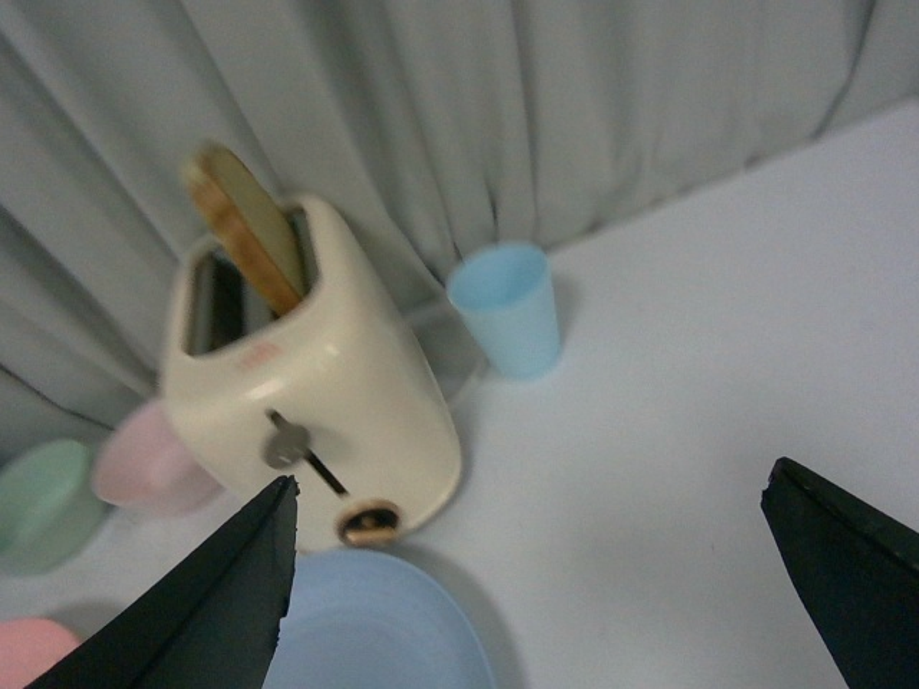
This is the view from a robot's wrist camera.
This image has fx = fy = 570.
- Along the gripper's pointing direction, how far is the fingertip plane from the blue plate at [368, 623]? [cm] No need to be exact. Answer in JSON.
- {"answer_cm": 14}
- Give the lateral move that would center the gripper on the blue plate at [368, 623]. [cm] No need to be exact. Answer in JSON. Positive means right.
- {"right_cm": -6}
